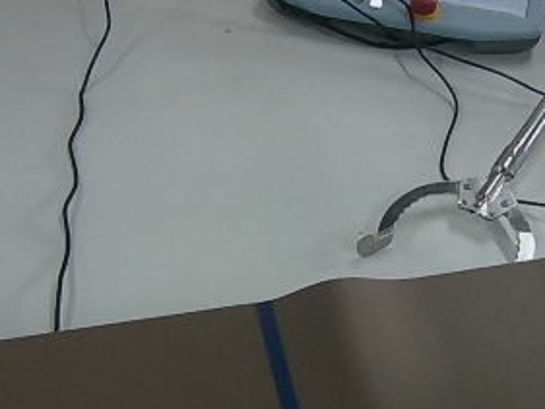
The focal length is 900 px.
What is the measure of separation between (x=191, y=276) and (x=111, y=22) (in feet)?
1.214

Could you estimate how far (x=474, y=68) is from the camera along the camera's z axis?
3.043 feet

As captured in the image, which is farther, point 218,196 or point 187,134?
point 187,134

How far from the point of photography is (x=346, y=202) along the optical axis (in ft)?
2.578

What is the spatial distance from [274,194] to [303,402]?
304 mm

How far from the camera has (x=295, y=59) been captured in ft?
3.082

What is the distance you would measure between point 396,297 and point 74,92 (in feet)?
1.481

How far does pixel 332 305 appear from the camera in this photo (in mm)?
564

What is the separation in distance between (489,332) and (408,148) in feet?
1.044

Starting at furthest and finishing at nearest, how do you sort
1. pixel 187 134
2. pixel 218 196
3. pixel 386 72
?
pixel 386 72
pixel 187 134
pixel 218 196

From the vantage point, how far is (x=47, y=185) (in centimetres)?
80.3

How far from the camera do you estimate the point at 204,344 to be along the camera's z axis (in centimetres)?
55.0

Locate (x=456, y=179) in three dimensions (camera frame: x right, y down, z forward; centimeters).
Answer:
(16.7, -2.3, 81.1)

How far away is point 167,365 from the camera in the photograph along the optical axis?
53.9 centimetres

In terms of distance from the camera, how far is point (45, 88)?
35.44 inches

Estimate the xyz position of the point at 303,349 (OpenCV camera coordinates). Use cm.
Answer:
(1.9, 8.8, 54.4)

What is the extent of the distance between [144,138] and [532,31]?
40.9 cm

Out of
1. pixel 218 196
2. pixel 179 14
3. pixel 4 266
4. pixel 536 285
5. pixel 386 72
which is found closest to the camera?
pixel 536 285

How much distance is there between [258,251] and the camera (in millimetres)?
745

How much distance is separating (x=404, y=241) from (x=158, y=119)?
0.890 feet

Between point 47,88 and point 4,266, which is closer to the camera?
point 4,266

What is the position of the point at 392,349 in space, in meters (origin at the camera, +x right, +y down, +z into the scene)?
(0.073, 0.089, 0.543)

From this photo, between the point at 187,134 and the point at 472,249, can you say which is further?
the point at 187,134
